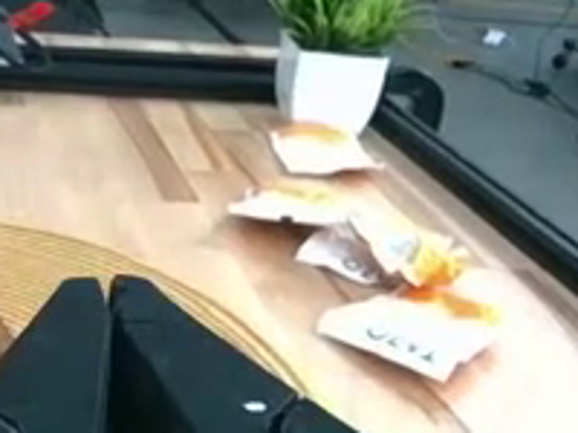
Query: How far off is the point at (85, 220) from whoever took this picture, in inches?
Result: 20.2 in.
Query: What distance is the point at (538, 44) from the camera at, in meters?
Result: 4.523 m.
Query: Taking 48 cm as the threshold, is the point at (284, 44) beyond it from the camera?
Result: Yes.
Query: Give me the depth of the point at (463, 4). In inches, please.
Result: 180.5 in.
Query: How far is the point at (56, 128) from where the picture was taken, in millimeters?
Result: 645 mm.
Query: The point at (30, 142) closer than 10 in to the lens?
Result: No.
